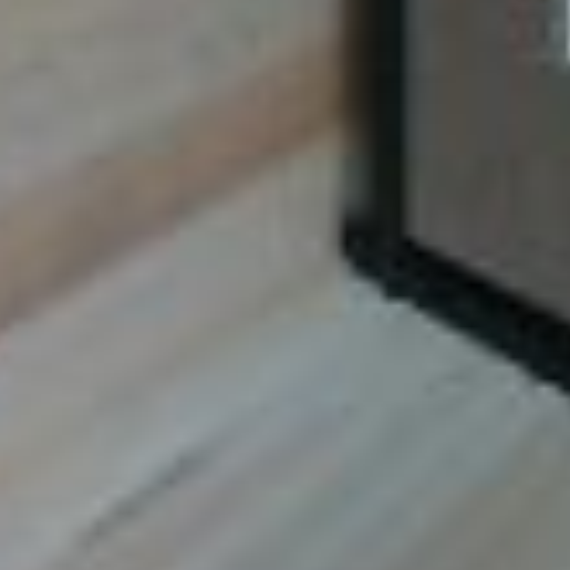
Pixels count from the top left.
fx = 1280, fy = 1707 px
> Please tell me the depth of pixel (129, 564) as seen from the camera. In m, please. Just the number.
0.513
> distance from pixel (88, 150) to pixel (450, 46), in m? Just the number.
0.148
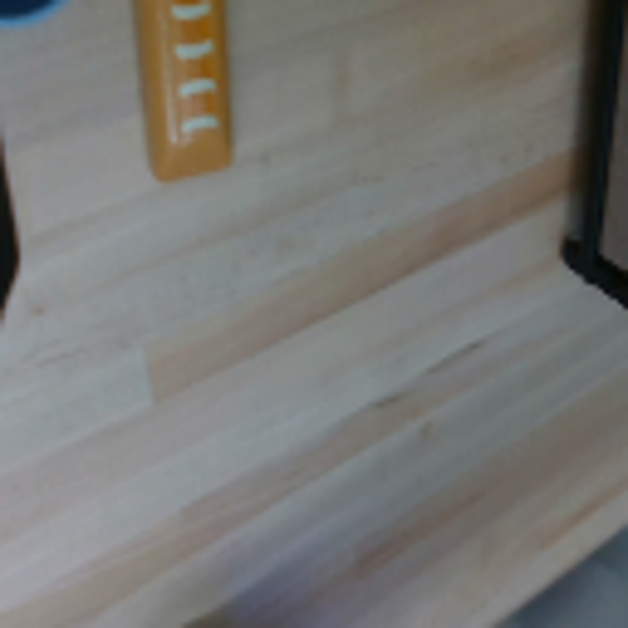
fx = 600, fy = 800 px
> Please tell me the depth of pixel (12, 350) as seen from the camera. In m, please. Just the number.
0.363
> distance from pixel (336, 46) to pixel (512, 429), in m? Just the number.
0.341
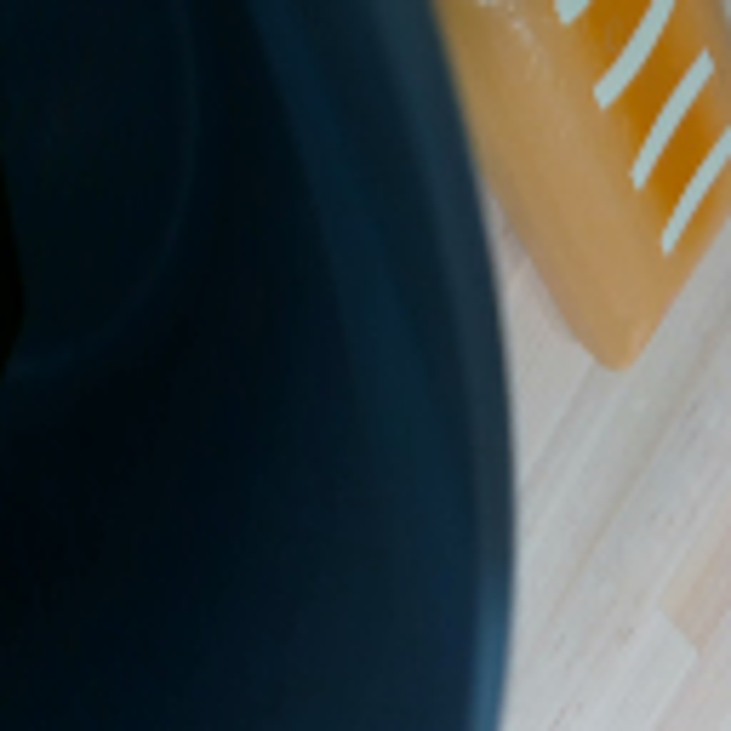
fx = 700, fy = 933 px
> Please tell me the depth of pixel (613, 585) as seen from the camera. In m, please. Just the number.
0.206
> distance from pixel (562, 94) to pixel (653, 242), in m? Just the number.
0.036
